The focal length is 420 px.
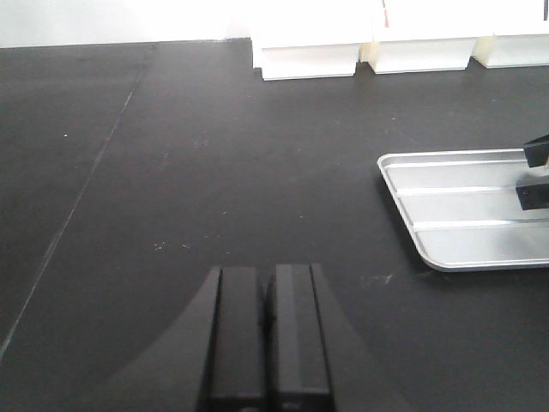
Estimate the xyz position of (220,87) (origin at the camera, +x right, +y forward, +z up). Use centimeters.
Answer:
(-6.1, 57.0, 13.5)

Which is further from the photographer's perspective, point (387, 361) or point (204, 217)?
point (204, 217)

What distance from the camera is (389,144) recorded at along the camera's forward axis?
435mm

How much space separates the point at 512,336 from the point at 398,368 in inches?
2.91

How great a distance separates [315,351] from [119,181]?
13.56 inches

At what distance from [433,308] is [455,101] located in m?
0.324

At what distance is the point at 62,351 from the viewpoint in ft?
0.824

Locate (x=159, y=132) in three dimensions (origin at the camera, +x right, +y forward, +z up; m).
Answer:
(-0.119, 0.472, 0.062)

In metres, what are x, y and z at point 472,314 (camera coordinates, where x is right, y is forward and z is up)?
(0.128, 0.264, -0.079)

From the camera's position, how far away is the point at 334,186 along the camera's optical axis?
379 millimetres

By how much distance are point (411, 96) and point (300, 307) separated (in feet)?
1.592

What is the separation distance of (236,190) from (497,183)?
0.227 m

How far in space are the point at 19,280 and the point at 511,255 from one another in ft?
1.138

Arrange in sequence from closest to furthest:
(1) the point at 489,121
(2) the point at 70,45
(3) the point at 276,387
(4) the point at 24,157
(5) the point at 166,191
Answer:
(3) the point at 276,387 → (5) the point at 166,191 → (4) the point at 24,157 → (1) the point at 489,121 → (2) the point at 70,45

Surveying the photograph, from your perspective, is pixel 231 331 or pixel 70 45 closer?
pixel 231 331

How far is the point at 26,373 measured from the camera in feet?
0.787

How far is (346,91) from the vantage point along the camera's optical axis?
548 mm

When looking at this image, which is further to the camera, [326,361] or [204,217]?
[204,217]

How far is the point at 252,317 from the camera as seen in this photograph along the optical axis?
94 millimetres

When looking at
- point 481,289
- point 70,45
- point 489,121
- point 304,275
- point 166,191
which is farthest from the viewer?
point 70,45

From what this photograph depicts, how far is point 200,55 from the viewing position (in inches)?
26.78

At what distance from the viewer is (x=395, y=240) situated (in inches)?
12.57

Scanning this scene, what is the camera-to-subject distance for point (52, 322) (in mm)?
268
